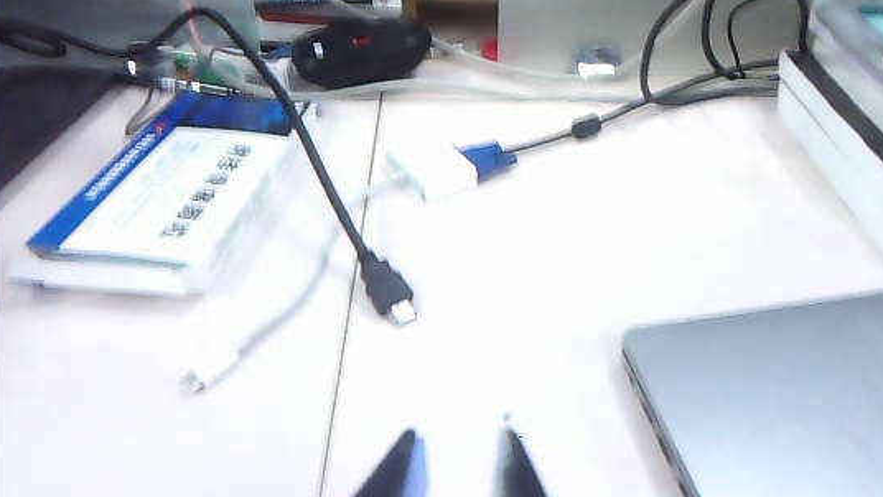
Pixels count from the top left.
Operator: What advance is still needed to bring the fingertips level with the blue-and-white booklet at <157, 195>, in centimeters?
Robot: 29.1
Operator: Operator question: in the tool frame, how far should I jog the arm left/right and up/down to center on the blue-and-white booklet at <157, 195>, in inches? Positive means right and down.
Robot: (-8.0, 5.6)
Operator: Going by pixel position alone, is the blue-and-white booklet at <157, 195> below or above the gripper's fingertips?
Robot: above
